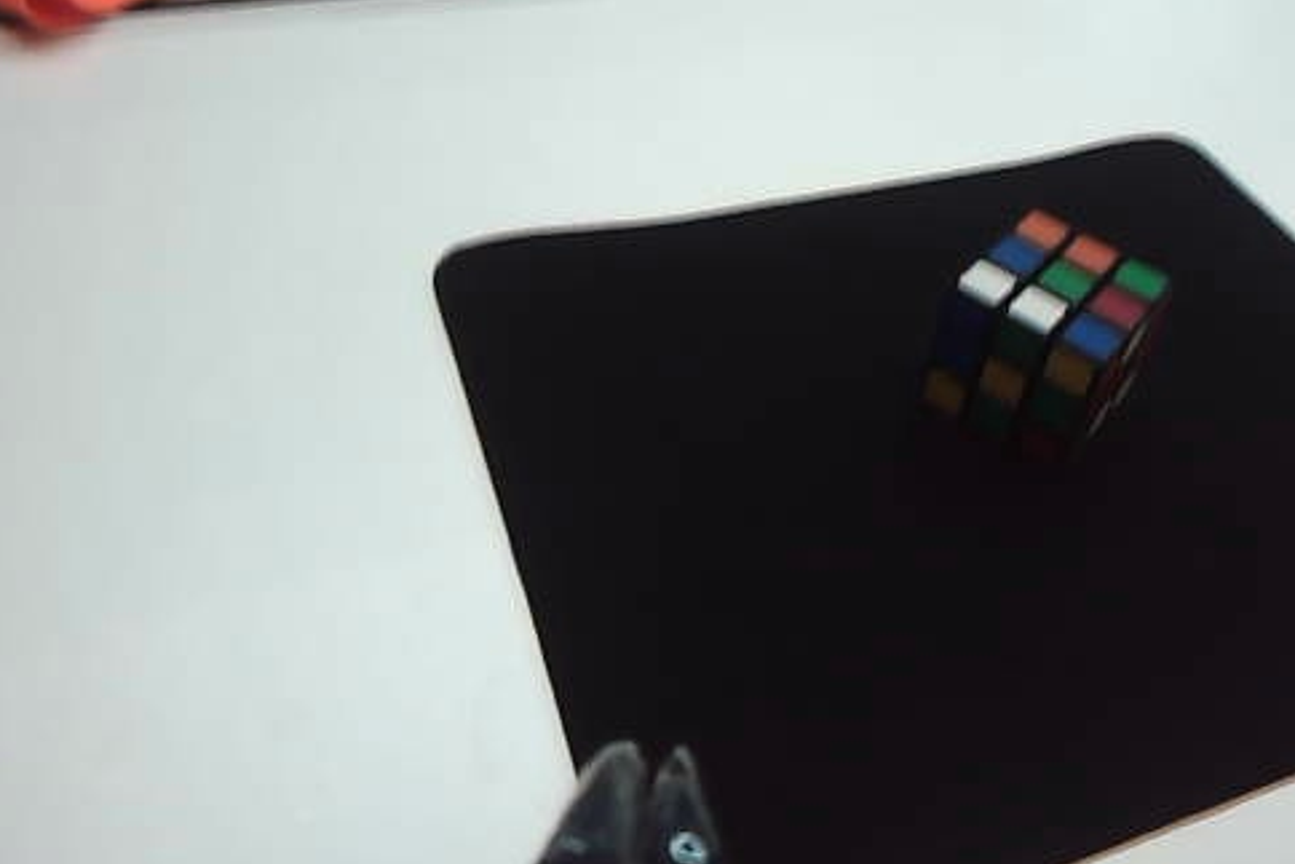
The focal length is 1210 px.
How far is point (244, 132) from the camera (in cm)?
52.3
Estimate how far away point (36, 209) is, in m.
0.473
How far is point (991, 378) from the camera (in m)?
0.416
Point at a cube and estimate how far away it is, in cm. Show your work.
Position in the image: (1050, 325)
Opposite edges: (991, 437), (1092, 236)
Size in pixels = √((1092 - 991)² + (437 - 236)²) = 225 px
Actual size ≈ 7.9 cm
Depth = focal length · actual size / size in pixels = 1210 · 7.9 / 225 = 42.5 cm
